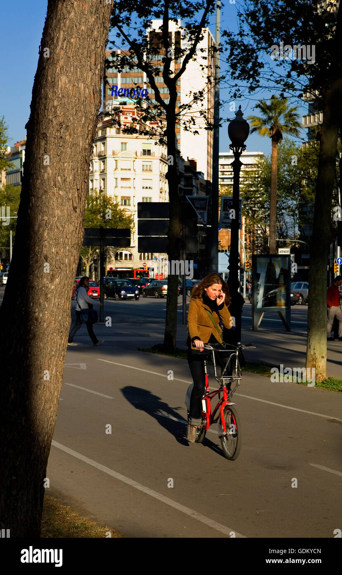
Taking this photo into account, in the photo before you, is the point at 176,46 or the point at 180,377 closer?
the point at 180,377

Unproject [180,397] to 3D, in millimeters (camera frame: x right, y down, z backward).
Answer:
(150, 1700, -11250)

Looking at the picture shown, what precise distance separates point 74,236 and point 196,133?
15.2 metres

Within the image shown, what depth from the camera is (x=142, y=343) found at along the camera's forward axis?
66.1 feet

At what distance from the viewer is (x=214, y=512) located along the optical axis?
18.6 feet

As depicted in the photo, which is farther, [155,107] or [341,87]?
[155,107]

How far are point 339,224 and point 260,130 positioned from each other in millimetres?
33624

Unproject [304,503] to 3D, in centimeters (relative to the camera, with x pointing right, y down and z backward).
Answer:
(110, 177, -598)

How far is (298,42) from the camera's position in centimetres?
1395

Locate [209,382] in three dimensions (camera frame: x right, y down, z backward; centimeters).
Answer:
(66, 162, -1247)

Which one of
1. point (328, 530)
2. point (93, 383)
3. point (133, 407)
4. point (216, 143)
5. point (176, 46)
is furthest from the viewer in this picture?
point (216, 143)

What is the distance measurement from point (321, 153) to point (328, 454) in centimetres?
665

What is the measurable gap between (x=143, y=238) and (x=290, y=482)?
41.6ft

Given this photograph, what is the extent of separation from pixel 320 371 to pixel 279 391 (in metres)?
1.21

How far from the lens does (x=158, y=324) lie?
91.9 feet

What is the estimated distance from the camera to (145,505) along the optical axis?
19.2 feet

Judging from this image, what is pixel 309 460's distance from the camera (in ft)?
24.6

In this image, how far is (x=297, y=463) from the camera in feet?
24.0

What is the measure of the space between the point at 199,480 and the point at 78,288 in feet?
42.7

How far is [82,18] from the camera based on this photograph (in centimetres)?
399

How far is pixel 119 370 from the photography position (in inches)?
562

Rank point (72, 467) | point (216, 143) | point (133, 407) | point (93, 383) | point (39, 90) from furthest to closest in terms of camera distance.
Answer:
point (216, 143), point (93, 383), point (133, 407), point (72, 467), point (39, 90)

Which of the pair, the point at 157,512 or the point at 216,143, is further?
the point at 216,143
